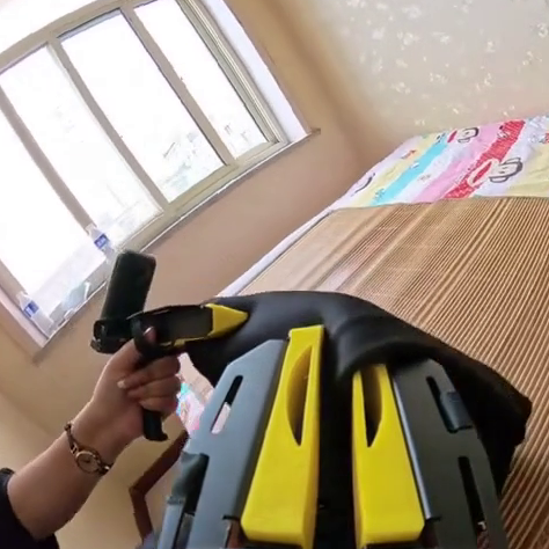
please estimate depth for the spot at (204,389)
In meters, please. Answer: about 0.779 m
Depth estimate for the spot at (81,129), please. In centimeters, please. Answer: about 152.0 cm
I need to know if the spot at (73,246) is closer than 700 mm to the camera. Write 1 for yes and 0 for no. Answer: 0
